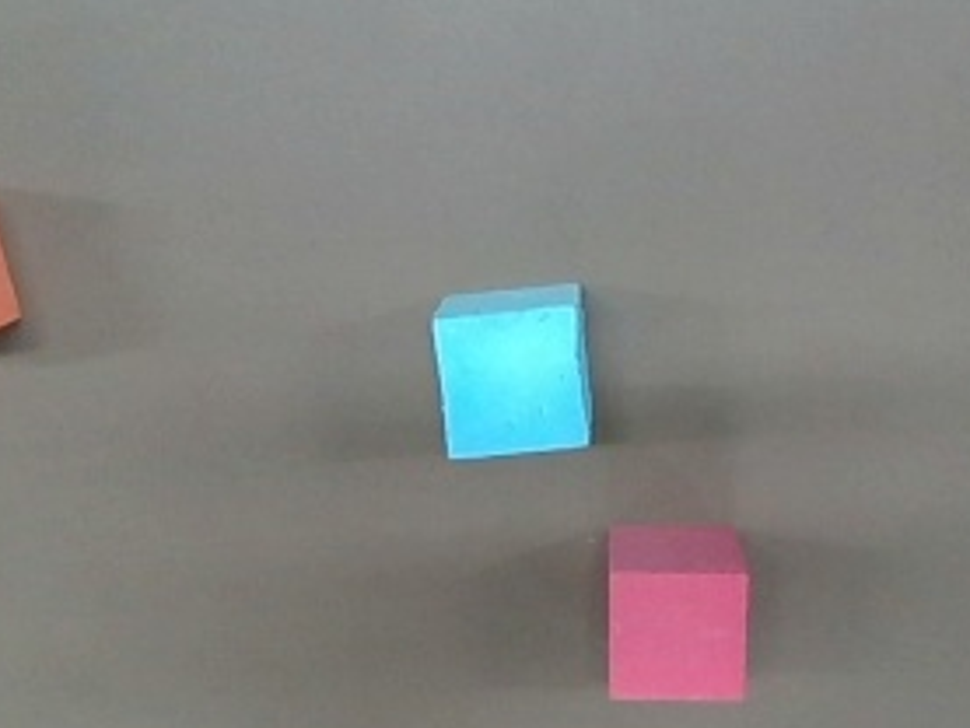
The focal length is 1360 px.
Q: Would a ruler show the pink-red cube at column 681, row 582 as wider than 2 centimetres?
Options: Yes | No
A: Yes
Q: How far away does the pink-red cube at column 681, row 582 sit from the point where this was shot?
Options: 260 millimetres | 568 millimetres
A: 568 millimetres
